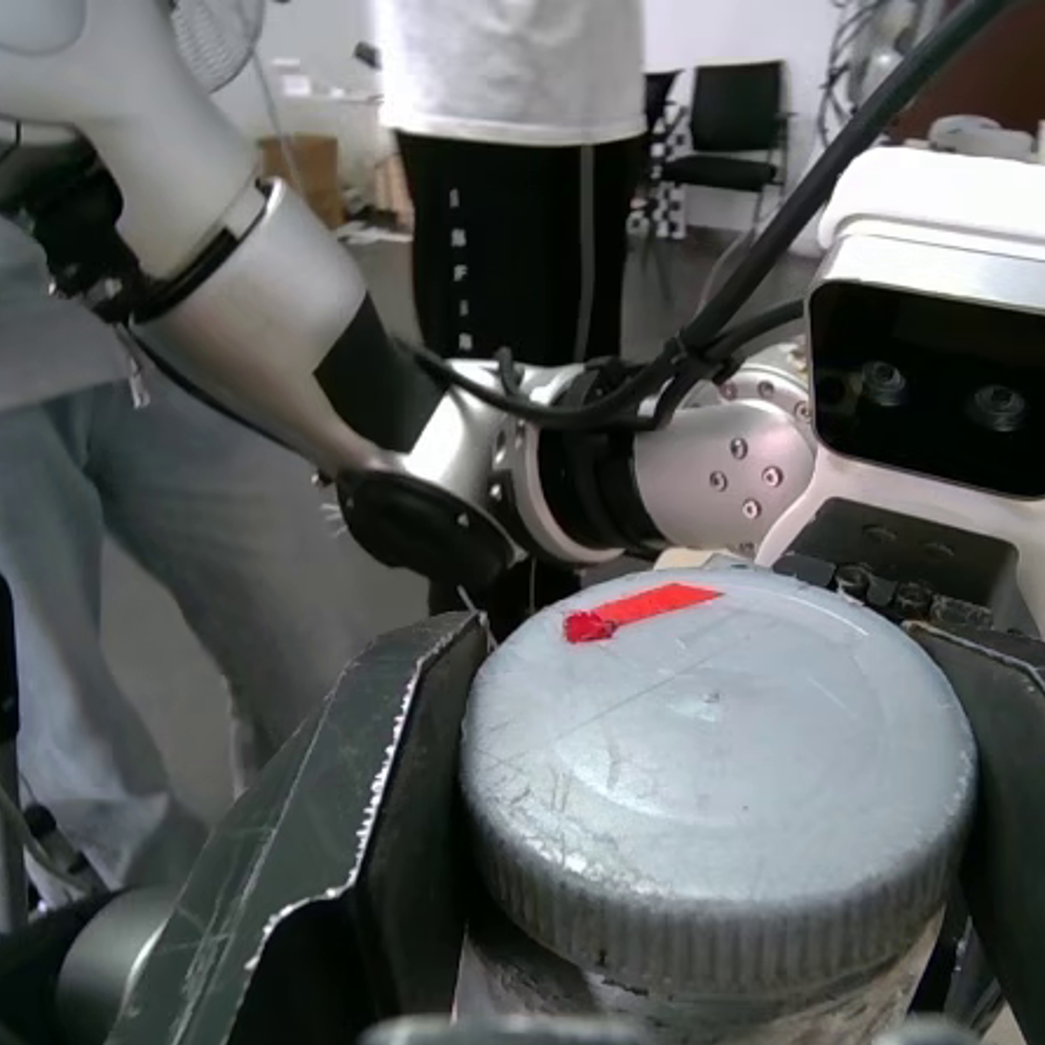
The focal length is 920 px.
estimated width of the round grey ribbed lid at 711,774 ... 4 centimeters.
the round grey ribbed lid at 711,774 depth from viewpoint ... 8 centimeters.
